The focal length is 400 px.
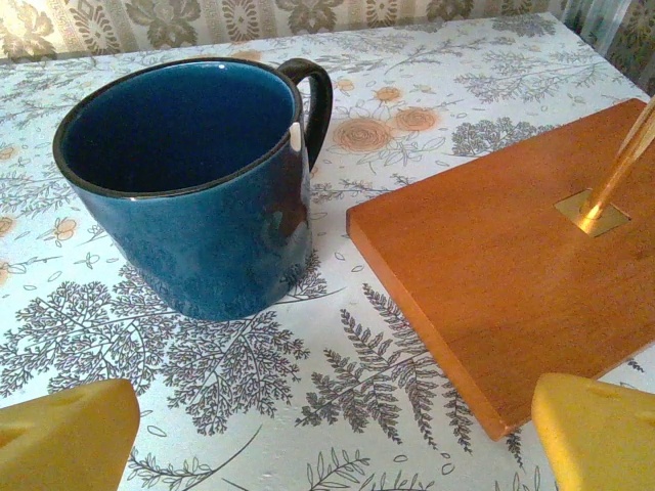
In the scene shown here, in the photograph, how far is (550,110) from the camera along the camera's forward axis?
283 mm

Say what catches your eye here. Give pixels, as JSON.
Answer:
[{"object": "mug", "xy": [189, 183]}]

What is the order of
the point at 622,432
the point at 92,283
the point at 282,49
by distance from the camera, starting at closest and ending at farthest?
the point at 622,432, the point at 92,283, the point at 282,49

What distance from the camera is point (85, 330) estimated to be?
0.19 metres

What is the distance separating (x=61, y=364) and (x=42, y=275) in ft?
0.20

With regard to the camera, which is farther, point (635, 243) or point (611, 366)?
point (635, 243)

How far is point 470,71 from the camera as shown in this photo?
0.32 m

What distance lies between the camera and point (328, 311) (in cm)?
18.8

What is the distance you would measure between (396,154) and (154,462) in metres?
0.21

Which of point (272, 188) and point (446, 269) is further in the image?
point (446, 269)

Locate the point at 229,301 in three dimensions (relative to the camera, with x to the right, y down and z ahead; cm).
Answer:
(-4.3, 2.4, 17.2)

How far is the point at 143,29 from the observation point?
1.266 ft

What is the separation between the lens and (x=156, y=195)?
0.389ft

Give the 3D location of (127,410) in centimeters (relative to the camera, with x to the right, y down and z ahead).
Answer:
(-4.6, 3.8, 9.0)

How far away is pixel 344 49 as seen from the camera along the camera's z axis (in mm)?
359

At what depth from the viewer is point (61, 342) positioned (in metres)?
0.18

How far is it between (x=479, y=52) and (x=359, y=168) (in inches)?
7.32

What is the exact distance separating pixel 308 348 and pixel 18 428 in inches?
4.61
